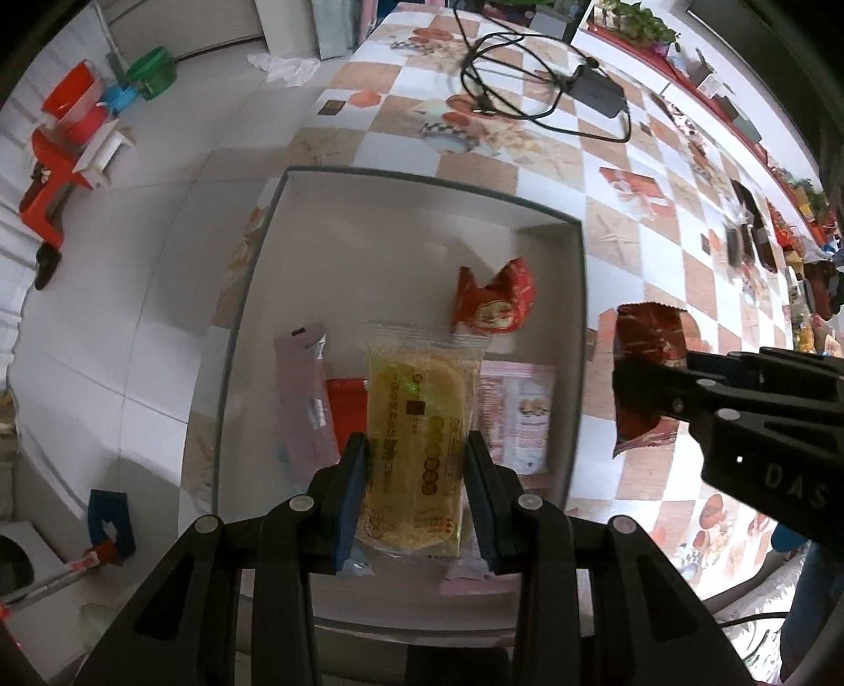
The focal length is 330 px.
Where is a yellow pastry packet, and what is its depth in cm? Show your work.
Location: (423, 374)
Edge pixels: (368, 435), (463, 448)
Size in pixels = sqrt((463 - 368)^2 + (448 - 435)^2) = 96 px
Physical size: about 3.5 cm
Distance = focal length * physical size / size in pixels = 330 * 3.5 / 96 = 12.0 cm
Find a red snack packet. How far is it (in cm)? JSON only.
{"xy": [496, 308], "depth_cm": 19.9}
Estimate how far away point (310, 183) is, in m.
0.207
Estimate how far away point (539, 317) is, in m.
0.229
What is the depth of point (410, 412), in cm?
11.6
